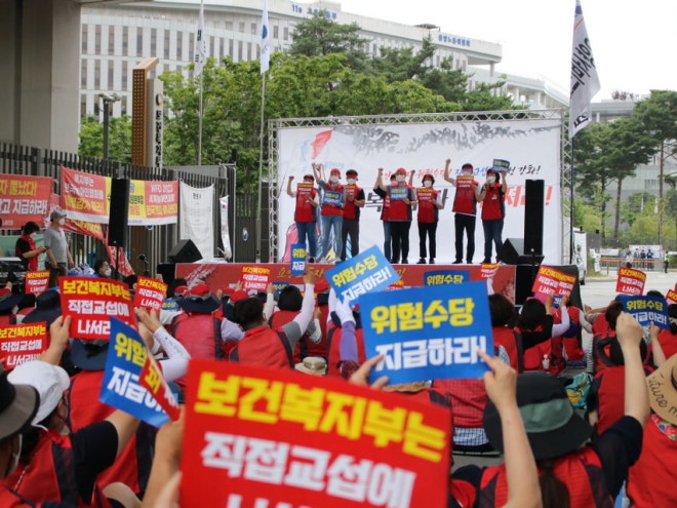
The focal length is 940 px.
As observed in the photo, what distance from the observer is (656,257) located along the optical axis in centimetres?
6776

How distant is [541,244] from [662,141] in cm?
6010

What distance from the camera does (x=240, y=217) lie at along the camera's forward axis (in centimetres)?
2687

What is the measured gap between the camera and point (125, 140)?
58.4m

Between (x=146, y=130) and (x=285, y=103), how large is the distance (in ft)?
59.8

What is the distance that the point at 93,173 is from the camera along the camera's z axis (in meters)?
16.7

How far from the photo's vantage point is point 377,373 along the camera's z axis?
3.16 meters

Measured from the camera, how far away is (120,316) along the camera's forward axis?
189 inches

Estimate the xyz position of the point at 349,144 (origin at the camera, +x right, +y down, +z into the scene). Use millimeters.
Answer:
(259, -2643, 22721)

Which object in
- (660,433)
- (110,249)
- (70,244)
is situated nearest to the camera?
(660,433)

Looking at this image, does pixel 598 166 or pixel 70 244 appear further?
pixel 598 166

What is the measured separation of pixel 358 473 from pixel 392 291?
1.30m

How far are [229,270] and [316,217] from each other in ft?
16.4

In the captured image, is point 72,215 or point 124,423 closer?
point 124,423

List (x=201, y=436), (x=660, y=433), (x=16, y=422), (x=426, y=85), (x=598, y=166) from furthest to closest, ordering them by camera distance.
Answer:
(x=598, y=166) → (x=426, y=85) → (x=660, y=433) → (x=16, y=422) → (x=201, y=436)

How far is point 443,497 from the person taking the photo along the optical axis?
1933 millimetres

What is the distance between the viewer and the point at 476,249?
72.2 feet

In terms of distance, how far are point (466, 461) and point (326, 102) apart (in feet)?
126

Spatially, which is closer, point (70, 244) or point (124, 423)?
point (124, 423)

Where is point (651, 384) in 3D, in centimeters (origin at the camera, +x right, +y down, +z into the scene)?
(139, 58, 418)

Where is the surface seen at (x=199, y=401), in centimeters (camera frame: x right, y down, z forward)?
(-28, 30, 192)

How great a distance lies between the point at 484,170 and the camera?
21.9 m

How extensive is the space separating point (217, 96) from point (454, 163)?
24.7 metres
